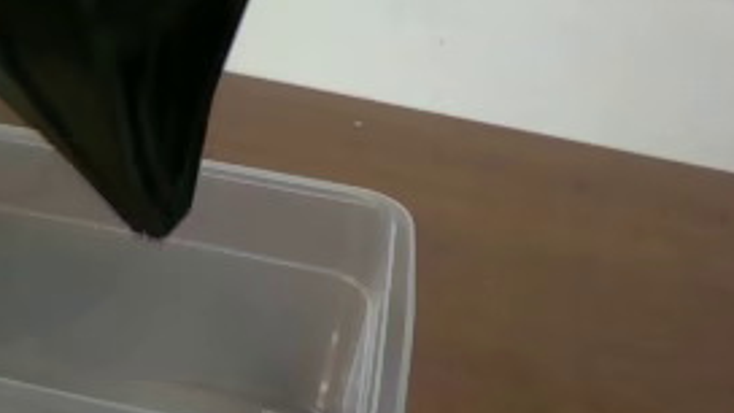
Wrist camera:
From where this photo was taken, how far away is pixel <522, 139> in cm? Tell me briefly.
That's 63.0 centimetres.

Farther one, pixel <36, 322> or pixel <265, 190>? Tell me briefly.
Pixel <36, 322> is further away.

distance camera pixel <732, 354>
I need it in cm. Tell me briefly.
Somewhere near 45.2 centimetres.

